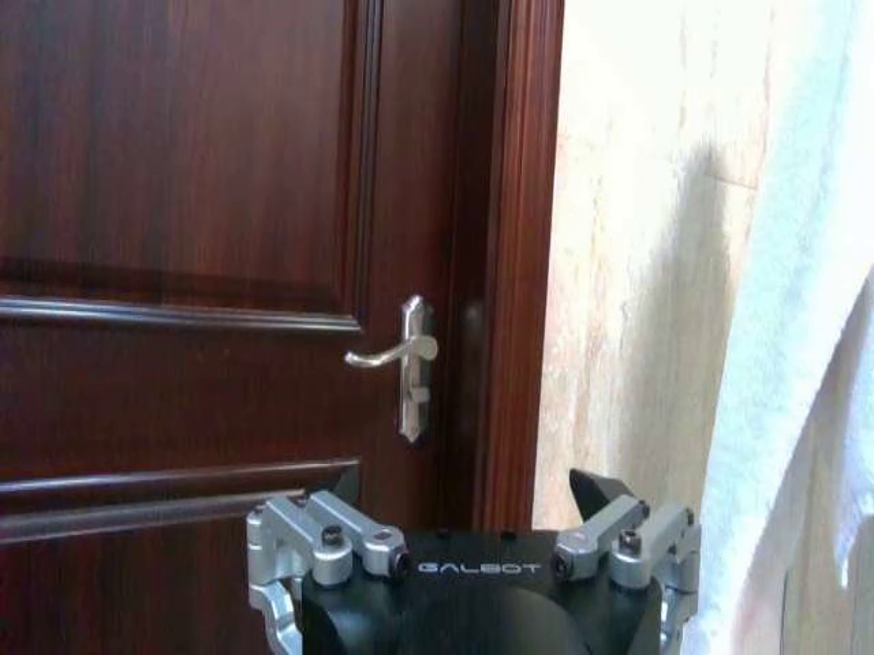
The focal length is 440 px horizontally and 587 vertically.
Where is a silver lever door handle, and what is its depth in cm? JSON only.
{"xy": [419, 347], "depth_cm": 55.8}
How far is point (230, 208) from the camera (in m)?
0.507
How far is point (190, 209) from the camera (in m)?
0.491
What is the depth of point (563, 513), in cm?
59.8
